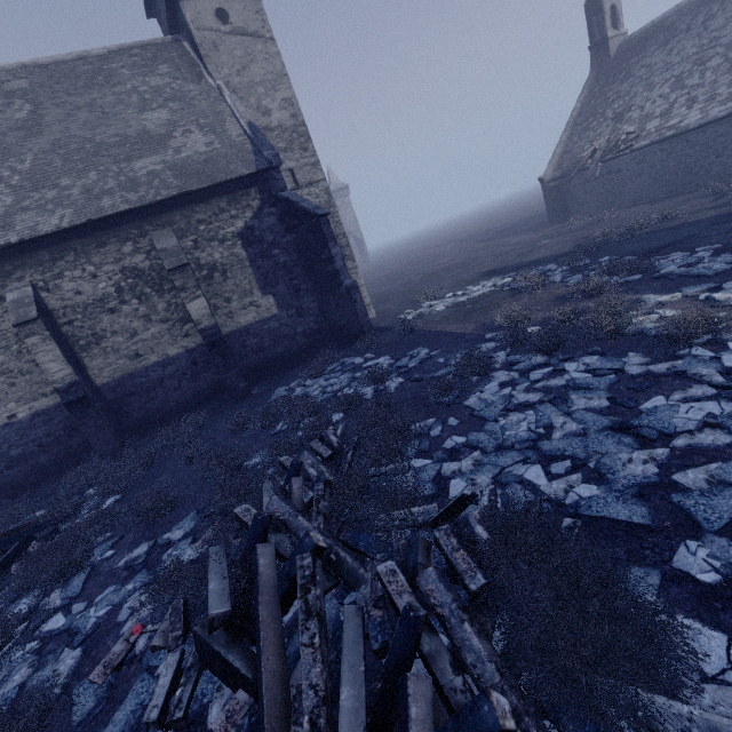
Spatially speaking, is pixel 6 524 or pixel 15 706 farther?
pixel 6 524

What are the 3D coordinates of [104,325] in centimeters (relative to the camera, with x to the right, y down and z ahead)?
(-852, -132, 1194)

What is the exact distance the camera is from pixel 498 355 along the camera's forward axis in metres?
8.15

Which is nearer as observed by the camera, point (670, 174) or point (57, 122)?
point (57, 122)

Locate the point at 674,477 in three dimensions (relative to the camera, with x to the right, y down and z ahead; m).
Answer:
(3.13, 1.13, 3.71)

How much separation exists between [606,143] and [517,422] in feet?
75.3

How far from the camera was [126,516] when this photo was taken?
6945 mm

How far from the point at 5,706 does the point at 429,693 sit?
4665mm

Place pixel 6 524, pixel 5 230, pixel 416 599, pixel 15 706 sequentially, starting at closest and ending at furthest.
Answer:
pixel 416 599 < pixel 15 706 < pixel 6 524 < pixel 5 230

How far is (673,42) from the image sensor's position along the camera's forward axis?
64.5 feet

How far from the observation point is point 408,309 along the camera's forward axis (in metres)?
16.7

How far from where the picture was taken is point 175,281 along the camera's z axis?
11578 millimetres

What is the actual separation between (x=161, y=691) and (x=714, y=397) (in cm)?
694

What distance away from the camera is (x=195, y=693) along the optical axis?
344cm

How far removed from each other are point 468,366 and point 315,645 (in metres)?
5.77

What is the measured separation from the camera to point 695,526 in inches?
129

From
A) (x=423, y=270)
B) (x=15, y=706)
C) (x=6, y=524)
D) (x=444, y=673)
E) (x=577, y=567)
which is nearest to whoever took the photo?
(x=444, y=673)

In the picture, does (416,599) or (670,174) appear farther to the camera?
(670,174)

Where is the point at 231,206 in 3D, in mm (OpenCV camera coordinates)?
(-4713, -5596, 12836)

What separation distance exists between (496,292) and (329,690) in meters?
13.1

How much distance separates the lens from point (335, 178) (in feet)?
240

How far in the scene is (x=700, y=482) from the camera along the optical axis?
3562 millimetres

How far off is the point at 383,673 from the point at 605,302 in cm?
811
